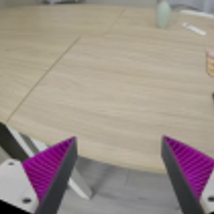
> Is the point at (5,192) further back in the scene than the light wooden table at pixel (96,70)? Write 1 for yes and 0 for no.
0
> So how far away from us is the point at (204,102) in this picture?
About 44.0 centimetres.
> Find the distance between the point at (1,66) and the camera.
About 60.9 centimetres.
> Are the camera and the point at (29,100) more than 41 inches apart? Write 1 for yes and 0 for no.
0
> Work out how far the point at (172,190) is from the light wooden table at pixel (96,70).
About 92.8 centimetres.
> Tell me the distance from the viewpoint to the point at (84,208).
About 98.3 centimetres.
